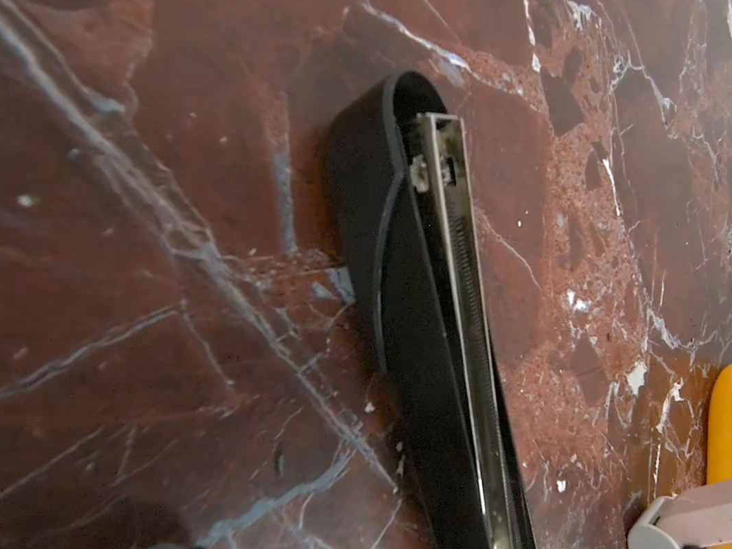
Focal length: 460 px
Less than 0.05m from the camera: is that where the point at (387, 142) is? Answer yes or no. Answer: no
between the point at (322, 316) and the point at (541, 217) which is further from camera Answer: the point at (541, 217)
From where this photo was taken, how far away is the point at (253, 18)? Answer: ~0.120m
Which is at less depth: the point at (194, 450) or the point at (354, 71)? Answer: the point at (194, 450)
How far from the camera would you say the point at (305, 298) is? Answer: ~0.121m
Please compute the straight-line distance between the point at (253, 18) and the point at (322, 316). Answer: ~0.068m
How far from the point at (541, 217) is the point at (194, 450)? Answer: ~0.141m
